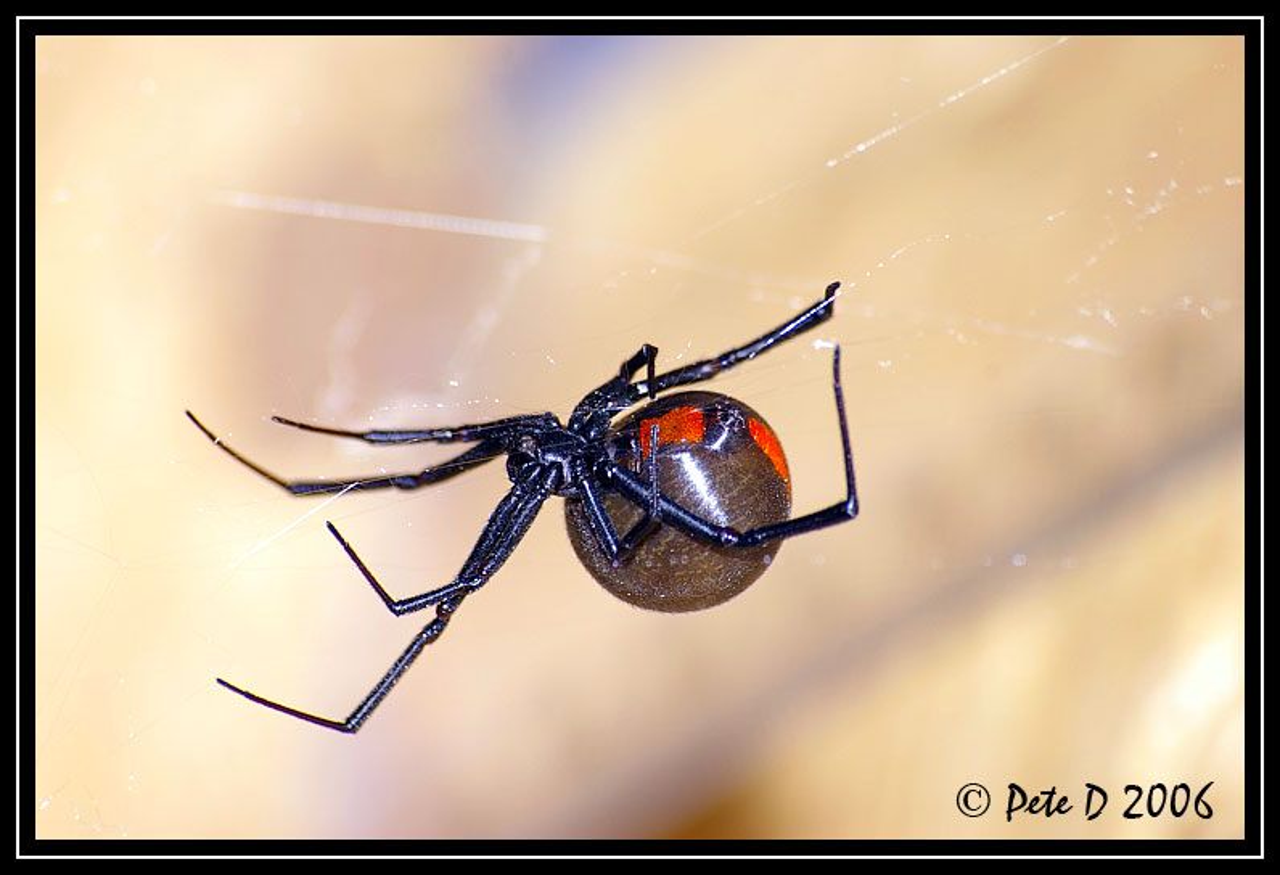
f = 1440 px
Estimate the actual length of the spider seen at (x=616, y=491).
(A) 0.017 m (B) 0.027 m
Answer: B
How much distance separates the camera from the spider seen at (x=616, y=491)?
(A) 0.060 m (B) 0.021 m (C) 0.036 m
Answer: A
